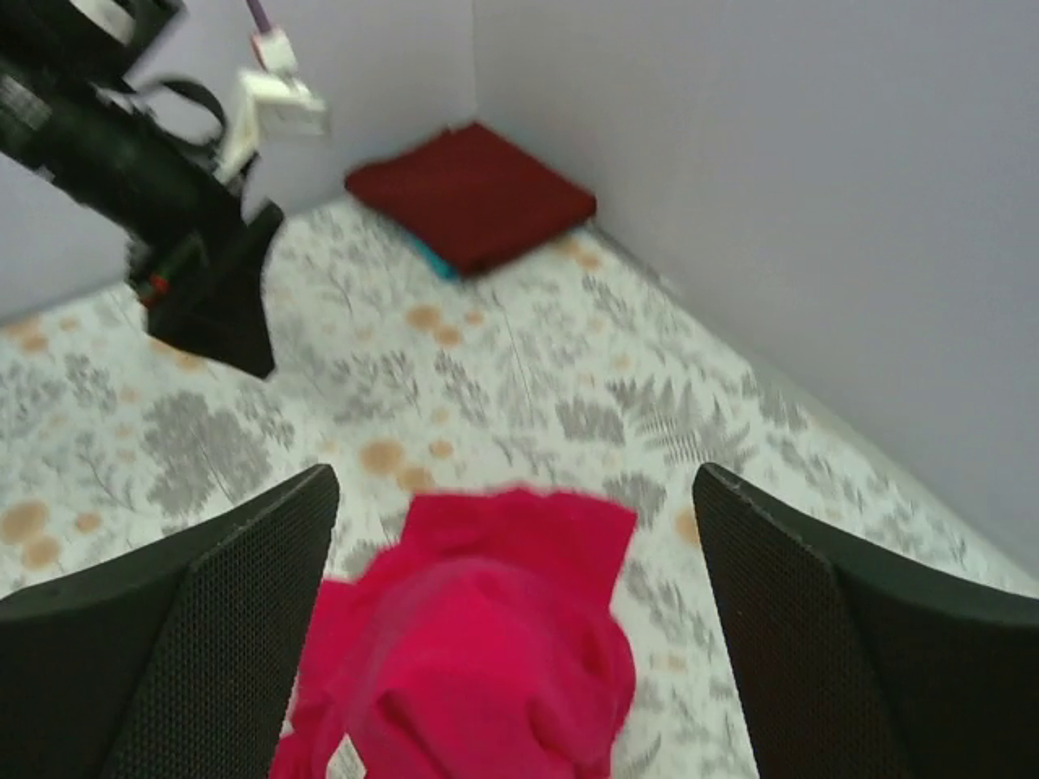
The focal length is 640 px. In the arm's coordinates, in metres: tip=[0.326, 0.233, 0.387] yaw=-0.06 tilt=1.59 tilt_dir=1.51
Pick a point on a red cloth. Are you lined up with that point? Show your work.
Red cloth: at (474, 656)
Where the gripper would land if lowered vertically: (503, 744)
Gap right in the picture ≈ -0.017 m
Gap up in the picture ≈ 0.042 m
Picture right, in the arm's axes = (cos(yaw), sin(yaw)) = (cos(-0.06), sin(-0.06)) = (0.998, -0.060)
Picture up, in the arm's axes = (-sin(yaw), cos(yaw)) = (0.060, 0.998)
Move = gap right × picture right + gap up × picture up = -0.017 × (0.998, -0.060) + 0.042 × (0.060, 0.998) = (-0.014, 0.043) m
Target = tip + move = (0.326, 0.233) + (-0.014, 0.043) = (0.312, 0.276) m
Length of the move = √((-0.014)² + 0.043²) = 0.045 m
Lined up (within 0.02 m)? 0.045 ≥ 0.02, so no
